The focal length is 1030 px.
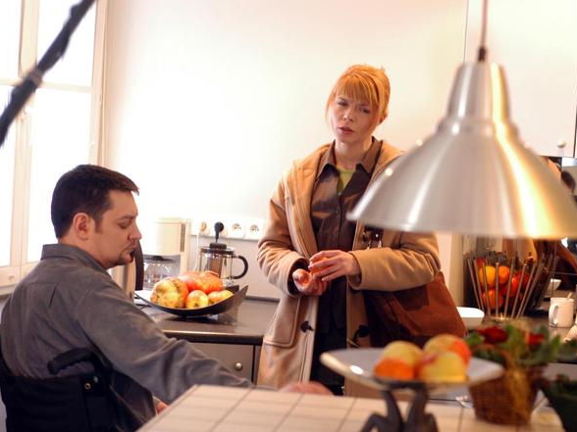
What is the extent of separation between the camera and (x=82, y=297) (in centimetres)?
227

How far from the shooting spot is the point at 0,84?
3.44 meters

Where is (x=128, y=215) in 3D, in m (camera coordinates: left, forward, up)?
(0.39, 2.51, 0.00)

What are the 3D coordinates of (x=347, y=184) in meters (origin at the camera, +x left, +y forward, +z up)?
(-0.17, 2.98, 0.09)

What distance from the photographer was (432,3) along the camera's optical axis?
12.1 ft

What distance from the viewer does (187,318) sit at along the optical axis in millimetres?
3352

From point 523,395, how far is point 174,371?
2.61 ft

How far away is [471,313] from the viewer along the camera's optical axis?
11.5 feet

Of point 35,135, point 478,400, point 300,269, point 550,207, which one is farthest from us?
point 35,135

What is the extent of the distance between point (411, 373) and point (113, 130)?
271cm

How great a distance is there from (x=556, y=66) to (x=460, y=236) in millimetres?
724

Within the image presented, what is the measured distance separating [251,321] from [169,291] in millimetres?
289

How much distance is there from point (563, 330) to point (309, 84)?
127 centimetres

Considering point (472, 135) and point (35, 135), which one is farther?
point (35, 135)

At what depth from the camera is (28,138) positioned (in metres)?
3.62

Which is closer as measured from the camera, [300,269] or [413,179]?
[413,179]

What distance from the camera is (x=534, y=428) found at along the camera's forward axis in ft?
6.02

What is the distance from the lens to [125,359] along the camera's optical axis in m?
2.24

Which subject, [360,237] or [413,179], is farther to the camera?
[360,237]

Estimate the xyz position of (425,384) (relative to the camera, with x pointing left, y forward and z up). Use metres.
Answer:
(-0.19, 1.45, -0.24)

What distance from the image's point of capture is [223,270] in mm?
3730

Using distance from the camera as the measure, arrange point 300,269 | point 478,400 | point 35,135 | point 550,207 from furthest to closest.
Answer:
point 35,135 → point 300,269 → point 478,400 → point 550,207

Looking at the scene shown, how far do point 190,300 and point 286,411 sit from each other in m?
1.49
